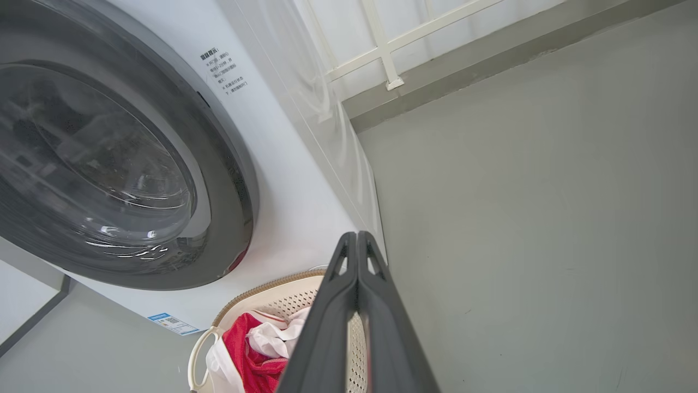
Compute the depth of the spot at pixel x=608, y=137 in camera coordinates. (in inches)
22.1
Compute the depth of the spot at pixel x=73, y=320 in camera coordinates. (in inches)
41.6
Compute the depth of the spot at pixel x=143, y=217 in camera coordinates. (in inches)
18.8
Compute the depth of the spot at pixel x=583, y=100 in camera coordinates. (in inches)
26.6
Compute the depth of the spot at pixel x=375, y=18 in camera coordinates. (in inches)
40.3
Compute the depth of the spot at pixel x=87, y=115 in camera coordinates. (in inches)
13.5
